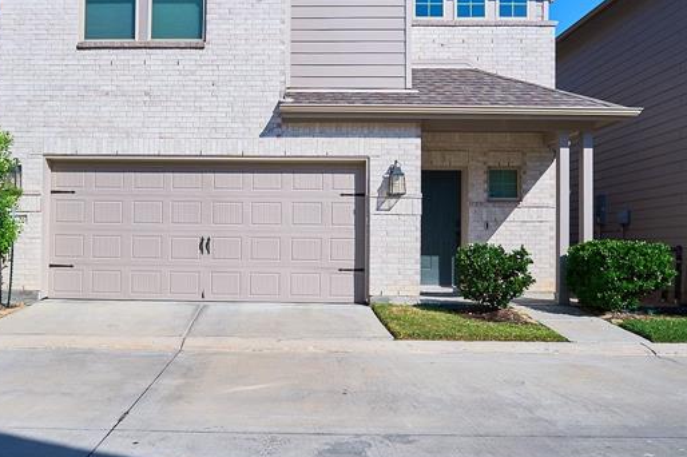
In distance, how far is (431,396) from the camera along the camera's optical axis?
20.9 feet

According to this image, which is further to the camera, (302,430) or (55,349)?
(55,349)

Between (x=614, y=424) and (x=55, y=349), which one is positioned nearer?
(x=614, y=424)

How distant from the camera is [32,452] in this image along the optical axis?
4353 mm

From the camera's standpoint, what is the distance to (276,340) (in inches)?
344

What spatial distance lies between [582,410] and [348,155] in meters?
6.52

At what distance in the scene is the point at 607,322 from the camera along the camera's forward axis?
10.4m

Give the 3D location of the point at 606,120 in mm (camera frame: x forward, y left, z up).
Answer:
(12396, -4414, 1835)

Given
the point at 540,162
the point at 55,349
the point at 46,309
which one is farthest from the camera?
the point at 540,162

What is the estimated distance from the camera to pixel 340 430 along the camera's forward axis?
5.18 m

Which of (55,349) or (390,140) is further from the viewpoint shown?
(390,140)

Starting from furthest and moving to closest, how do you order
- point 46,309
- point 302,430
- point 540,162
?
point 540,162 → point 46,309 → point 302,430

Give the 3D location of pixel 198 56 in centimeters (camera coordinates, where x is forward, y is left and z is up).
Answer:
(1156, 251, 294)

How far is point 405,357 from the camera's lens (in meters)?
8.27

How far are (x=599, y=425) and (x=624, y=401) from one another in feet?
3.22

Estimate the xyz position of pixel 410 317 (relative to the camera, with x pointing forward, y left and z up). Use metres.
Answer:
(10.23, -0.95, -1.31)

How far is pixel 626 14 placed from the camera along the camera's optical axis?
16581 millimetres

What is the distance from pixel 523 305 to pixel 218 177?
5617 millimetres

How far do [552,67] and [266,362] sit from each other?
10482 mm

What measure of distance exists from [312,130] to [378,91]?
4.85 ft

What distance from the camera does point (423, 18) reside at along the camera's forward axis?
49.5 ft

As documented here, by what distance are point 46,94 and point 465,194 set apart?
8251 mm

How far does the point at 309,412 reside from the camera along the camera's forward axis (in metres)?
5.70
